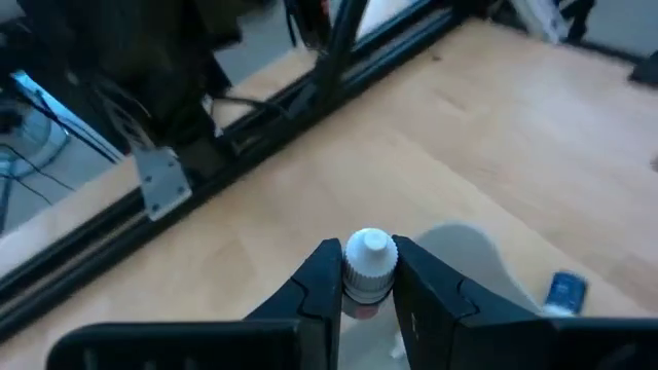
> How far is it from the small bottle at (369, 260) over to the point at (523, 305)?
127 mm
> For this photo, is the point at (290, 66) or the small bottle at (369, 260) closer to the camera?
the small bottle at (369, 260)
> how far away is the point at (586, 294) from the camera in this shot
203 mm
> Can you tell if the point at (523, 135) is more than 400 mm away from the camera? Reply YES or NO.
NO
> How far from the camera would you say the point at (523, 305) is?
167 mm
> Estimate how far the point at (290, 66) lies from the point at (523, 135) in the physical scene.
293 mm
> checking depth order, the point at (200, 113) or the point at (624, 271) nearer the camera?
the point at (624, 271)
